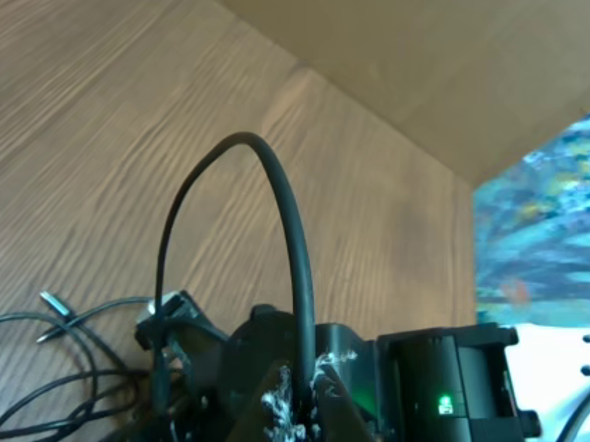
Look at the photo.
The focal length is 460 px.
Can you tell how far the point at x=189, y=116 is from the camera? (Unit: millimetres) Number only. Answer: 601
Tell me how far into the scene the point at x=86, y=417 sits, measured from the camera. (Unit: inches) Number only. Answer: 14.6
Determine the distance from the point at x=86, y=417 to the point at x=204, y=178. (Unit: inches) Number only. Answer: 11.4
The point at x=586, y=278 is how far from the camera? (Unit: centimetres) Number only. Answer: 104.9
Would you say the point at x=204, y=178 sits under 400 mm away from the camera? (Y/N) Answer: N
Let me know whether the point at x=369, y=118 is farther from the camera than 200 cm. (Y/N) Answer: N
